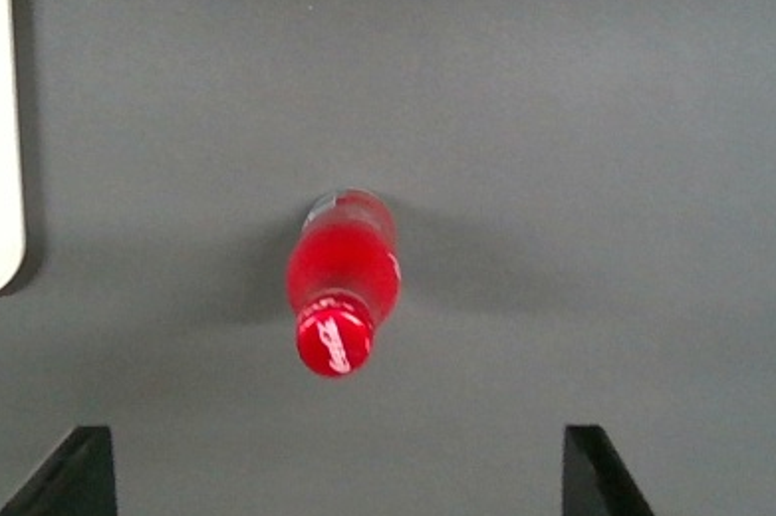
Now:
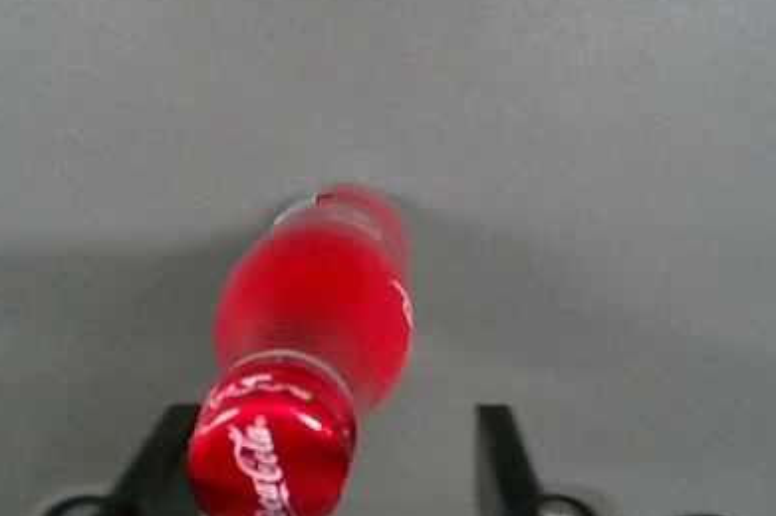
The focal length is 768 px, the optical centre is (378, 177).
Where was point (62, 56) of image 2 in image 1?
[157, 106]
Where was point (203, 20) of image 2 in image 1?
[253, 80]
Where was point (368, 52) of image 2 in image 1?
[366, 99]
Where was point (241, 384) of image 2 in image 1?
[319, 303]
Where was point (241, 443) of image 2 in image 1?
[322, 330]
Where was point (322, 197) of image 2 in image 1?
[340, 200]
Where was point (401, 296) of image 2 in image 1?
[393, 262]
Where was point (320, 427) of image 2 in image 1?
[358, 319]
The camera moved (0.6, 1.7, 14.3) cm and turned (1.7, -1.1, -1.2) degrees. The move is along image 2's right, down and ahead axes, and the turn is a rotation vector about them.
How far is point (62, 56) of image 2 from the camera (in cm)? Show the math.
Match in image 1: (157, 106)
Lens distortion: small
Without the rotation = (157, 106) rotated by (-1.7, 1.1, 1.2) degrees = (175, 125)
Disparity in x = 175 - 62 = 113 px
Pixels from centre = 175 - 378 = -203 px
Depth = (focal length · move right - pixels from centre · move ahead) / disparity = (768 · 0.6 - (-203) · 14.3) / 113 = (460.8 - (-2902.9)) / 113 = 3363.7 / 113 = 29.8 cm
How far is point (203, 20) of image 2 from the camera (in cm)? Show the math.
Match in image 1: (253, 80)
Lens distortion: small
Without the rotation = (253, 80) rotated by (-1.7, 1.1, 1.2) degrees = (270, 101)
Disparity in y = 101 - 20 = 81 px
Pixels from centre = 101 - 177 = -76 px
Depth = (focal length · move down - pixels from centre · move ahead) / disparity = (768 · 1.7 - (-76) · 14.3) / 81 = (1305.6 - (-1086.8)) / 81 = 2392.4 / 81 = 29.5 cm
